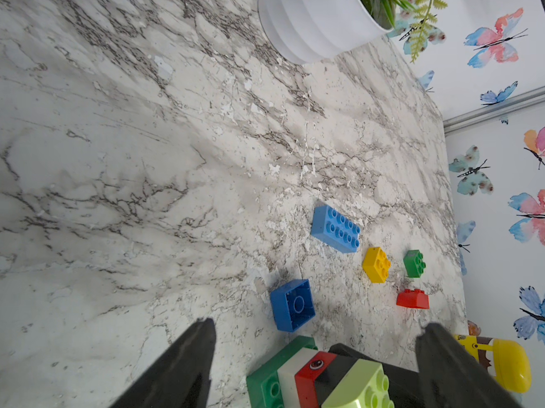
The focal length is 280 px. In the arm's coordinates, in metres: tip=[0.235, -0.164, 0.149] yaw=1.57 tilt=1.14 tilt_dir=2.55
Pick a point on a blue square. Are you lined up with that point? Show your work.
Blue square: pixel (292, 300)
Where the gripper would land if lowered straight down: (145, 316)
Offset right in the image ≈ 0.110 m
Offset up in the image ≈ 0.008 m
Image right, in the arm's axes = (cos(yaw), sin(yaw)) = (cos(1.57), sin(1.57)) = (0.001, 1.000)
Image up, in the arm's axes = (-sin(yaw), cos(yaw)) = (-1.000, 0.001)
Move = offset right * image right + offset up * image up = 0.110 * (0.001, 1.000) + 0.008 * (-1.000, 0.001) = (-0.008, 0.110) m
New position = tip + move = (0.235, -0.164) + (-0.008, 0.110) = (0.227, -0.054) m
Distance to move = sqrt((-0.008)^2 + 0.110^2) = 0.110 m
Lined up (within 0.02 m)? 0.110 >= 0.02, so no
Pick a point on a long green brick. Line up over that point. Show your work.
Long green brick: pixel (264, 390)
Where the gripper would land if lowered straight down: (145, 316)
Offset right in the image ≈ 0.087 m
Offset up in the image ≈ -0.050 m
Image right, in the arm's axes = (cos(yaw), sin(yaw)) = (cos(1.57), sin(1.57)) = (0.001, 1.000)
Image up, in the arm's axes = (-sin(yaw), cos(yaw)) = (-1.000, 0.001)
Move = offset right * image right + offset up * image up = 0.087 * (0.001, 1.000) + (-0.050) * (-1.000, 0.001) = (0.050, 0.087) m
New position = tip + move = (0.235, -0.164) + (0.050, 0.087) = (0.285, -0.077) m
Distance to move = sqrt(0.050^2 + 0.087^2) = 0.100 m
Lined up already (within 0.02 m)? 0.100 >= 0.02, so no
